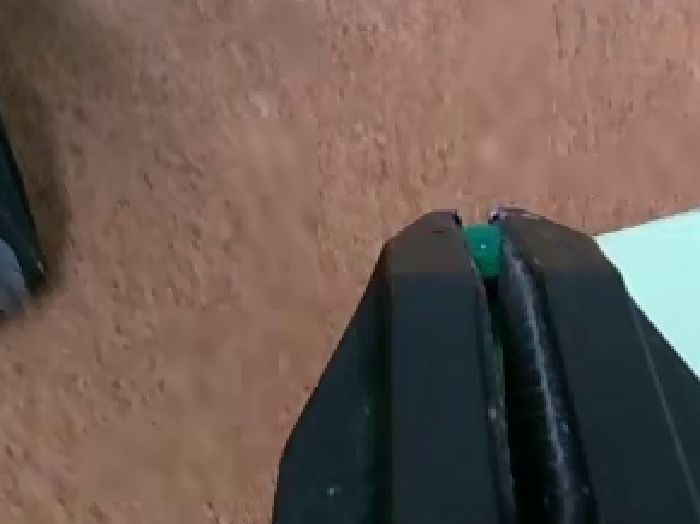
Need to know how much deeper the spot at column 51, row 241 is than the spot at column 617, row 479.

around 0.069 metres

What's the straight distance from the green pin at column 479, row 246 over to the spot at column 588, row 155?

around 0.045 metres

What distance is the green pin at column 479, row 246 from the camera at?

around 0.093 metres

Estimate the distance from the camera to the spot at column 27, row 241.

around 0.123 metres

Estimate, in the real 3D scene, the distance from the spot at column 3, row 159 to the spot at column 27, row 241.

around 0.011 metres

